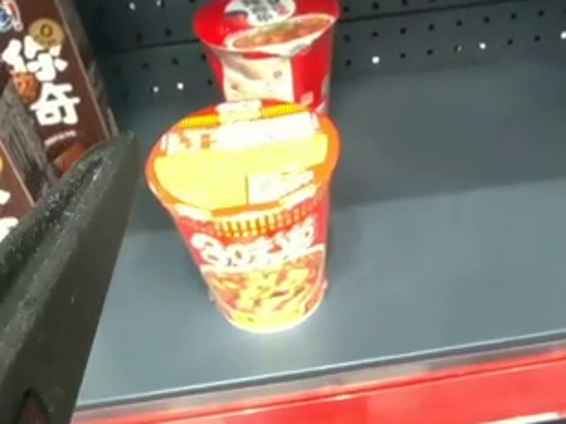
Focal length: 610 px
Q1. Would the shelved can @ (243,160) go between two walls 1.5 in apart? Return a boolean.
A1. False

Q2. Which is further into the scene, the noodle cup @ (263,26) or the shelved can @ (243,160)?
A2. The noodle cup

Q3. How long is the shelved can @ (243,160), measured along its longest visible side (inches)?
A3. 4.6 in

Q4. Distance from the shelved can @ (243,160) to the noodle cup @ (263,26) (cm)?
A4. 14.1 cm

